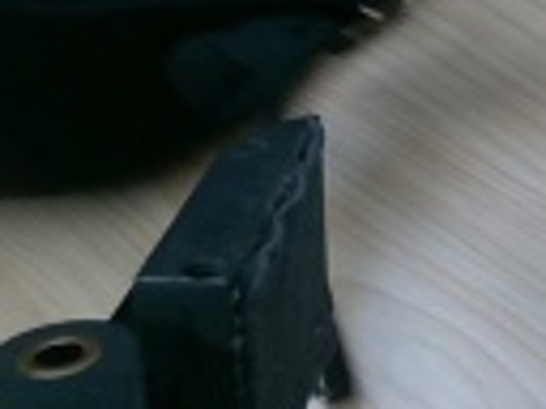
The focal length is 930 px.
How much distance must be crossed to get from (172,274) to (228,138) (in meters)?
0.150

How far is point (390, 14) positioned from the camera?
23.0 centimetres

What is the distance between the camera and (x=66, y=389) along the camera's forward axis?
69 mm

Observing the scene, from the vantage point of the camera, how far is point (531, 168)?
199 mm

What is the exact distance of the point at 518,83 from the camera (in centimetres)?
21.3

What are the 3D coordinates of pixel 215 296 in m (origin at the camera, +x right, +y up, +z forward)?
(-0.004, -0.007, 0.072)

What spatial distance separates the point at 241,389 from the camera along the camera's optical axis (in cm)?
7.4

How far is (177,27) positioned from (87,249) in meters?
0.053

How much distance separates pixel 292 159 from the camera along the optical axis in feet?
0.304

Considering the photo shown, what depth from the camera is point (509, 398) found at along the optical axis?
0.565ft

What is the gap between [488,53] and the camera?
22.0cm

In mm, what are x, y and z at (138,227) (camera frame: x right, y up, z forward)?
(-28, -5, 216)

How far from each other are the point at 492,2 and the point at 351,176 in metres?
0.062

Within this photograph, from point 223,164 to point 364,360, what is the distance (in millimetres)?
100

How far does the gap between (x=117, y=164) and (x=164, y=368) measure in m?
0.148

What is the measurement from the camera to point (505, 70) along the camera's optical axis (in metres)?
0.216

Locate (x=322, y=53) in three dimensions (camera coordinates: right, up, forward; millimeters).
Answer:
(12, 37, 225)
